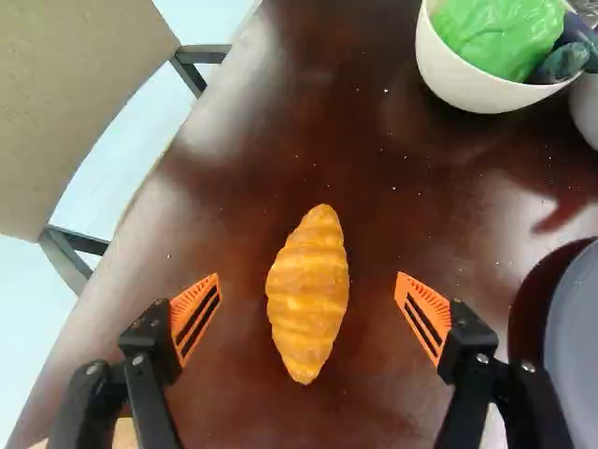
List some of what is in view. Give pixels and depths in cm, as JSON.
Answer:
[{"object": "croissant", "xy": [308, 295], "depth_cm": 16.3}]

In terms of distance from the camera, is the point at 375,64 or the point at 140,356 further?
the point at 375,64

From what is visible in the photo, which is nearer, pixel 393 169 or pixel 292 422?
pixel 292 422

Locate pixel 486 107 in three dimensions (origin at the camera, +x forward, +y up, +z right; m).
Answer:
(0.218, 0.127, 0.179)

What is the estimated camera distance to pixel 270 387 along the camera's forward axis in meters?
0.188

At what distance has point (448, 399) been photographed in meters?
0.183

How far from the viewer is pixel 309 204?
0.226 meters

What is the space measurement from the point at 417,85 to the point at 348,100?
85 millimetres

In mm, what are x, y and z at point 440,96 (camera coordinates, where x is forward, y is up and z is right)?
(239, 149, 144)

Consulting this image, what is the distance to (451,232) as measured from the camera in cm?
21.7

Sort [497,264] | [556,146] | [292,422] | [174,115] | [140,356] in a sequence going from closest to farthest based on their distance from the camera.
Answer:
[140,356]
[292,422]
[497,264]
[556,146]
[174,115]

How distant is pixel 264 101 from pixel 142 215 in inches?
7.13

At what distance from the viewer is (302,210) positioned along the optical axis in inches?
8.82

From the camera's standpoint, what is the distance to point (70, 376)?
189 millimetres

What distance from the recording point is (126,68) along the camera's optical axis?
0.434 m

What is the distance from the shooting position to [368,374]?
0.618 ft

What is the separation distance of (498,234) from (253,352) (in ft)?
0.845

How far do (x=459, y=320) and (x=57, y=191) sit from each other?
64.5 cm
